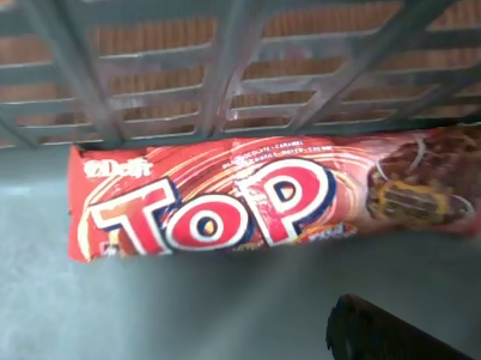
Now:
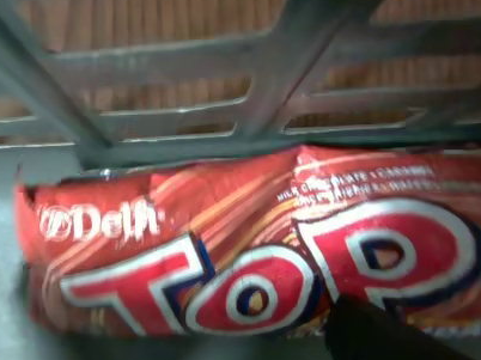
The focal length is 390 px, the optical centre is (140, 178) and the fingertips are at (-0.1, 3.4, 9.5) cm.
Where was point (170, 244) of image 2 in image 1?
[155, 182]
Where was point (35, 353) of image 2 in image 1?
[72, 281]
